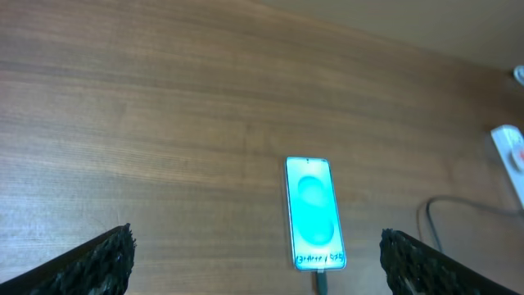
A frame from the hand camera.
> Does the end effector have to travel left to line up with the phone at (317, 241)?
no
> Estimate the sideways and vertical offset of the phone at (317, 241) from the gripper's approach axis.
0.069 meters right, then 0.181 meters down
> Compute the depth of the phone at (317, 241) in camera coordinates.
0.335 meters
